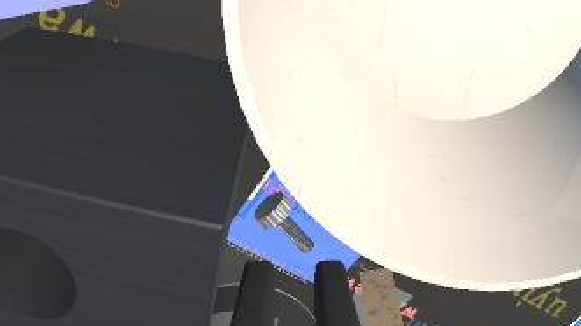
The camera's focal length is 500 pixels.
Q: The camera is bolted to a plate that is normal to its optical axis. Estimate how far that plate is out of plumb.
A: Roughly 62°
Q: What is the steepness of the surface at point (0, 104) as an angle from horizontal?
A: Roughly 90°
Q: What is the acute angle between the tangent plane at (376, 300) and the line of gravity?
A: Roughly 0°
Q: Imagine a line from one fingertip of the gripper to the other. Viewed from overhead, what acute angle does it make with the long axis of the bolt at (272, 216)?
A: Roughly 53°
